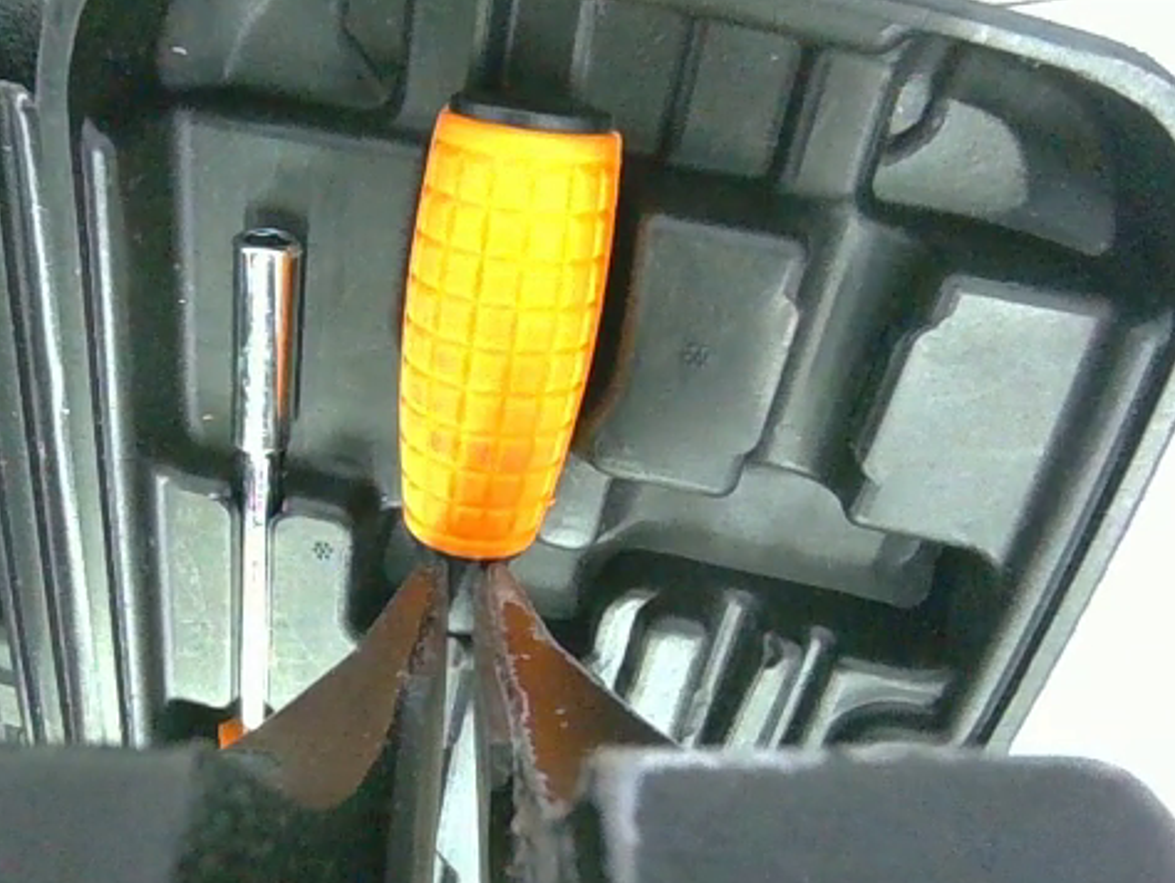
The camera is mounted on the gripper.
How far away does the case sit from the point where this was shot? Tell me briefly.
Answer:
It's roughly 13 cm from the lens.
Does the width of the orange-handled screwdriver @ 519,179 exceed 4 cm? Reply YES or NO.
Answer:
NO.
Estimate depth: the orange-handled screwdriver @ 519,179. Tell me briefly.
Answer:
12 cm, roughly.
